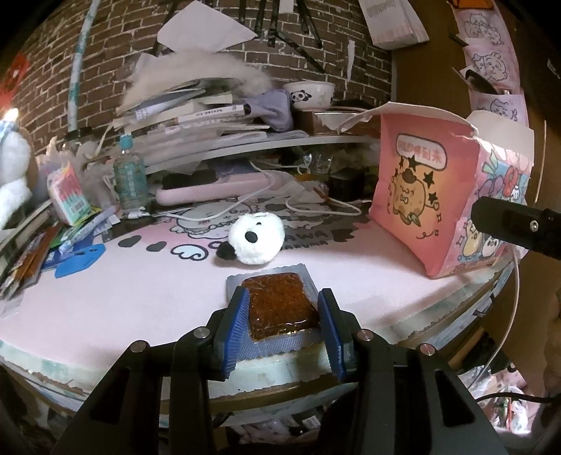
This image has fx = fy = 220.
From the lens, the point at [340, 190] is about 31.5 cm away.
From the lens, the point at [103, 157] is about 30.3 cm away.
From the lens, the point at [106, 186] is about 28.1 cm away.
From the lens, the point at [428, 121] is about 13.7 cm away.
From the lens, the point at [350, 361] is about 6.6 cm away.
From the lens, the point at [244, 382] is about 9.2 cm away.
